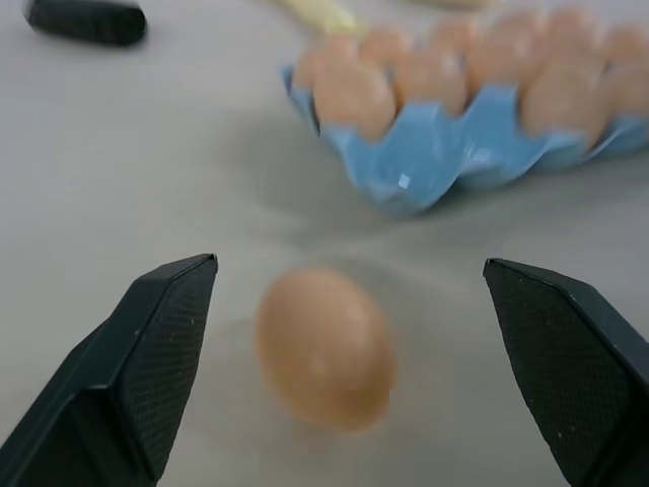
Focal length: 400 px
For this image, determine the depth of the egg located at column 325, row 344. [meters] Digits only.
0.11
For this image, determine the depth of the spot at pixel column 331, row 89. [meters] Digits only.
0.20
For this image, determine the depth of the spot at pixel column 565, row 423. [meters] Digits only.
0.07
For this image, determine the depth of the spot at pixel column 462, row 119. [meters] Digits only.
0.19
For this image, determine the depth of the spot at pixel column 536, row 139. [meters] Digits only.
0.19
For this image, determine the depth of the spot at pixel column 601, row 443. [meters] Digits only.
0.06
